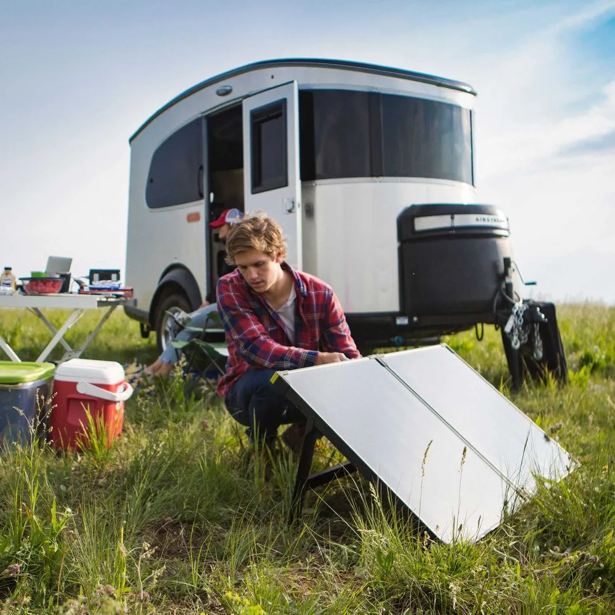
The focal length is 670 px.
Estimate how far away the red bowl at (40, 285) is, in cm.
498.8
